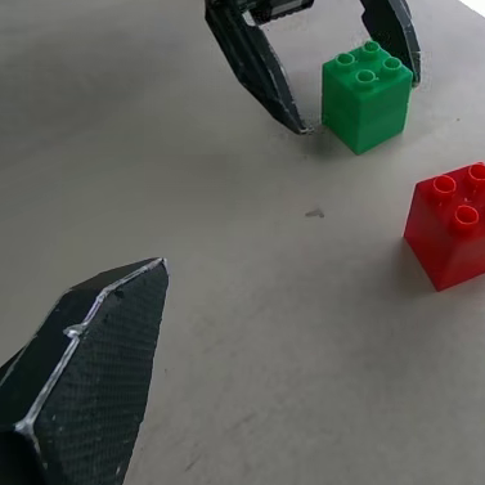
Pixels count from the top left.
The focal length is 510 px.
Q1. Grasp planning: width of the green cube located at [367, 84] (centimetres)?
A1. 4.8 centimetres

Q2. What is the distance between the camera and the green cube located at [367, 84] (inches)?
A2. 8.5 inches

